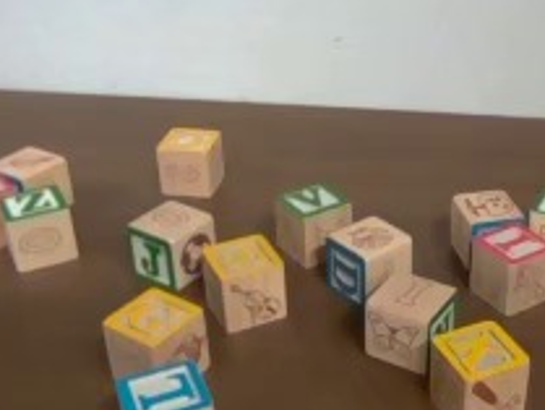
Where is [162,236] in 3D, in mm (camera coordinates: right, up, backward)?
(-50, -15, -421)

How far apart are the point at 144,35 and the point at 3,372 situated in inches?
12.37

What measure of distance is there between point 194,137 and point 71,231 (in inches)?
3.76

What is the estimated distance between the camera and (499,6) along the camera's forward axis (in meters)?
0.568

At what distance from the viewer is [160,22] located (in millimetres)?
628

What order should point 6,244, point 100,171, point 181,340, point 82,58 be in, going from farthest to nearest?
point 82,58
point 100,171
point 6,244
point 181,340

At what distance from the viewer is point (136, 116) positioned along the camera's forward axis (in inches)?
24.75

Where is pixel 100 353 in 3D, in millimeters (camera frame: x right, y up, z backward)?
(-74, -66, -394)

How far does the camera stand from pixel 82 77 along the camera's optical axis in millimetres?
662

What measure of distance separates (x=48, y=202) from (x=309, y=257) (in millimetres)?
135

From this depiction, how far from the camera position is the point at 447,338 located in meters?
0.337

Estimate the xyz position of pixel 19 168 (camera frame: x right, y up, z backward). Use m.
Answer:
(-0.135, 0.020, -0.493)

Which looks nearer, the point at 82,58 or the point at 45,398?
the point at 45,398

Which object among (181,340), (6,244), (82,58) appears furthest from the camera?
(82,58)

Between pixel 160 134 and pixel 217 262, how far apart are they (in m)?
0.221

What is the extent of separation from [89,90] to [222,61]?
106mm

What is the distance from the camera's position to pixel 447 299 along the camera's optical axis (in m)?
0.359

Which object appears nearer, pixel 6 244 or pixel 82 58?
pixel 6 244

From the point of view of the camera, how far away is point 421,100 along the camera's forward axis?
61.4 cm

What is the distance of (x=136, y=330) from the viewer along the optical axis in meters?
0.356

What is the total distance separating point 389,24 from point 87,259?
0.876 feet

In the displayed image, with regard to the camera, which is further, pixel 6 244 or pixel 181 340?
pixel 6 244

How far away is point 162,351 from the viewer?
352 millimetres
